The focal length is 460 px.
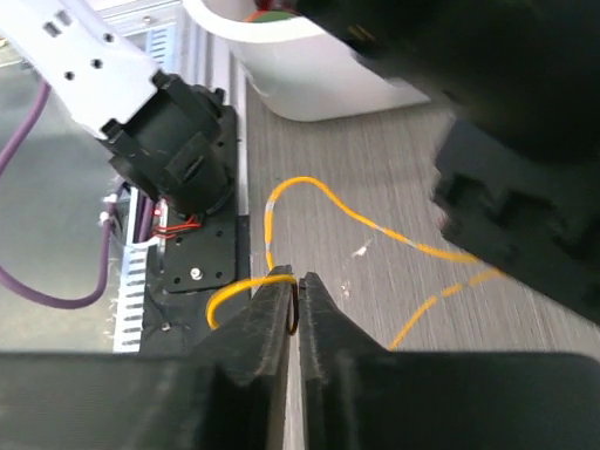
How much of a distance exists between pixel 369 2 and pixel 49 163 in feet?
1.785

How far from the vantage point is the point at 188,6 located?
355 mm

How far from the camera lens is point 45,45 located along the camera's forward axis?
0.891 ft

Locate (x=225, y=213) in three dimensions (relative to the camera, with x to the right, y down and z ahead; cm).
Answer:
(-6.9, -1.0, 43.0)

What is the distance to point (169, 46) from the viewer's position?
1.820ft

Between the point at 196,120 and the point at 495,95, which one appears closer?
the point at 495,95

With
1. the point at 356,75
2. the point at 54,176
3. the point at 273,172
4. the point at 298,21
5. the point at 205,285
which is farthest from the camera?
the point at 54,176

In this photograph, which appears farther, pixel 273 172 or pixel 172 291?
pixel 273 172

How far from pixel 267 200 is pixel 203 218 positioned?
6.2cm

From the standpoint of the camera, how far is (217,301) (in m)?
0.401

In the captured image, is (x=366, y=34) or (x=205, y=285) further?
(x=205, y=285)

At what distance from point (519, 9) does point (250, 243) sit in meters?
0.375

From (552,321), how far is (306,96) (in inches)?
10.60

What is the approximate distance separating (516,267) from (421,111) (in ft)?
1.229

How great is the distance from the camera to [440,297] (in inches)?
14.32

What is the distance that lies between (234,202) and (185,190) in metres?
0.066

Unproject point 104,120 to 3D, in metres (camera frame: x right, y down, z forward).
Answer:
(-0.129, -0.069, 0.302)

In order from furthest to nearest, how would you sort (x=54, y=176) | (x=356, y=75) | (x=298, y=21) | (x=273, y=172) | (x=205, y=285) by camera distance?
(x=54, y=176)
(x=273, y=172)
(x=205, y=285)
(x=356, y=75)
(x=298, y=21)

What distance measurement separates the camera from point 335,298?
38.3cm

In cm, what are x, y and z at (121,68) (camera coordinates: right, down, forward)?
(-11.7, -10.2, 29.8)

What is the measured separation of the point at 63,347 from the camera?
16.47 inches

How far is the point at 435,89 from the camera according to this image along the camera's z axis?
73mm

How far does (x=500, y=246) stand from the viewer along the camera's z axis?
9.4cm
